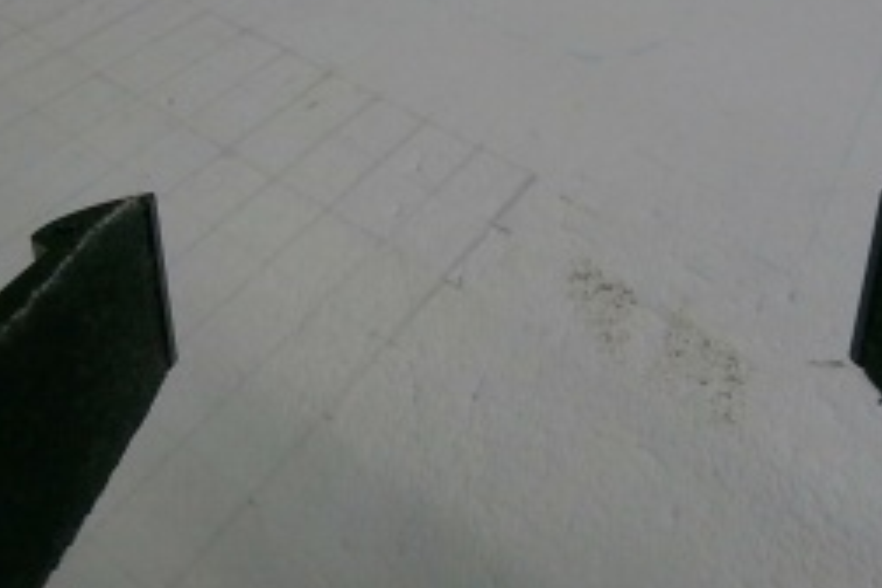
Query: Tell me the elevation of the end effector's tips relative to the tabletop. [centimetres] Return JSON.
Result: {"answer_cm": 7.2}
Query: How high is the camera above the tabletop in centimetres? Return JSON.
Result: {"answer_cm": 15.7}
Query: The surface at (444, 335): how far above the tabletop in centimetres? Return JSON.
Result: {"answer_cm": 0.0}
